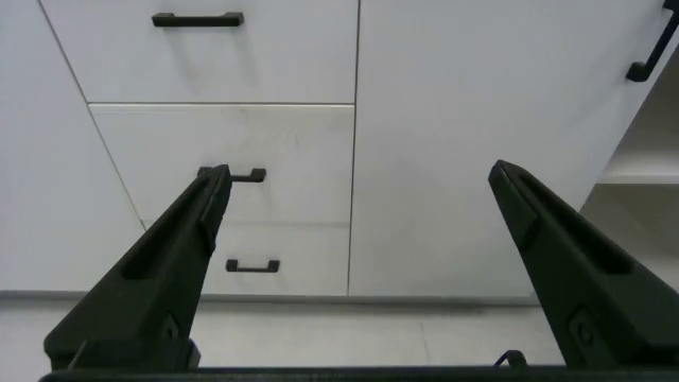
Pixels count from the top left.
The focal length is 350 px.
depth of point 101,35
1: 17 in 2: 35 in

1

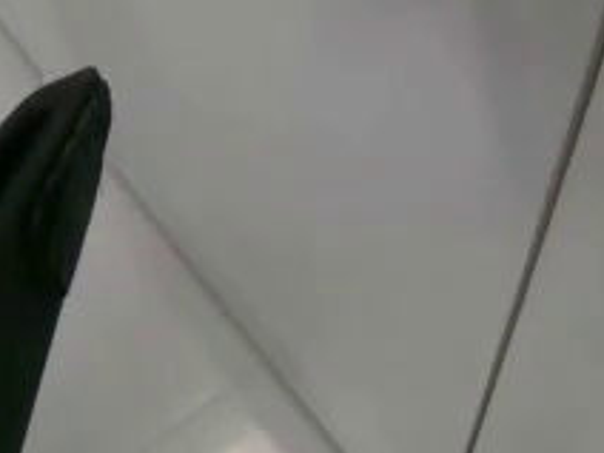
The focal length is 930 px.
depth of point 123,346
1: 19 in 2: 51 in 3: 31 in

3

